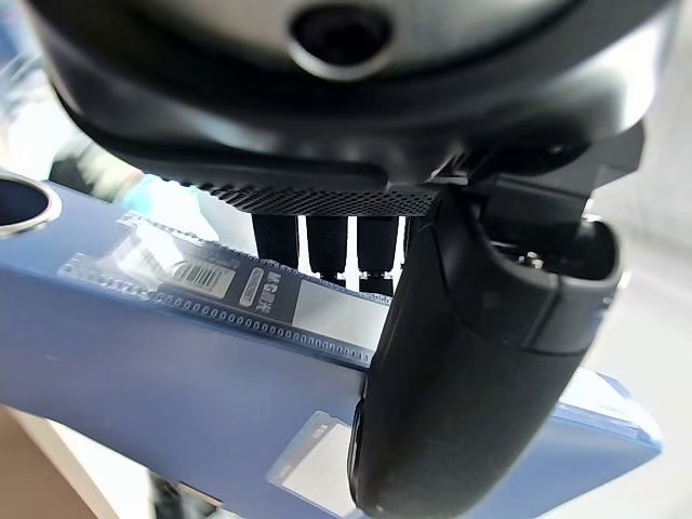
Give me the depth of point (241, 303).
101 millimeters

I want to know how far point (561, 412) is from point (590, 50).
122 millimeters

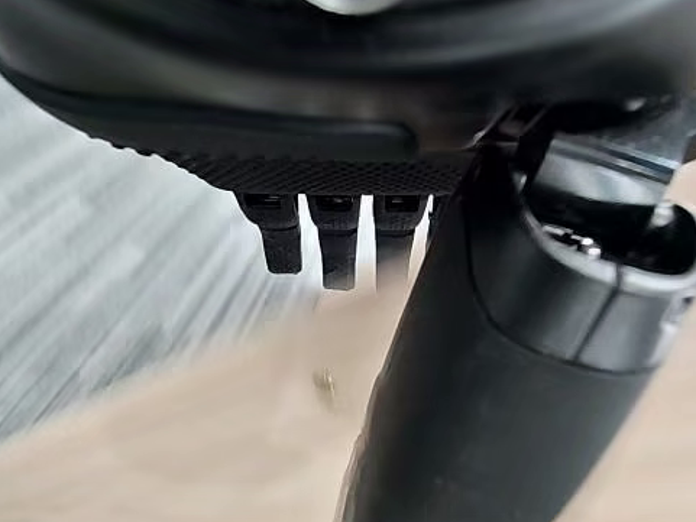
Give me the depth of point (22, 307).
649 millimeters

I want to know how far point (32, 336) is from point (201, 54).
739 millimeters

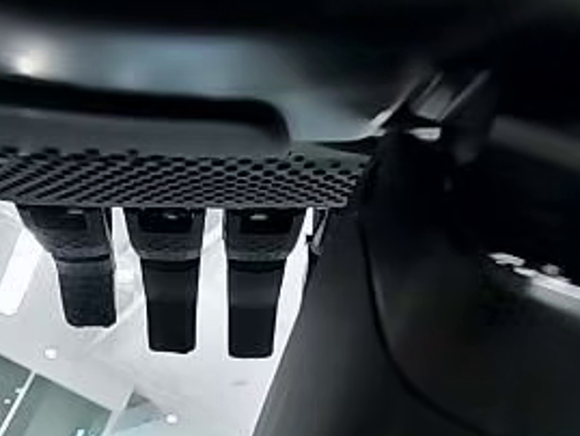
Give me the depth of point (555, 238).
56 millimeters

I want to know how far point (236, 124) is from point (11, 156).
32 millimeters

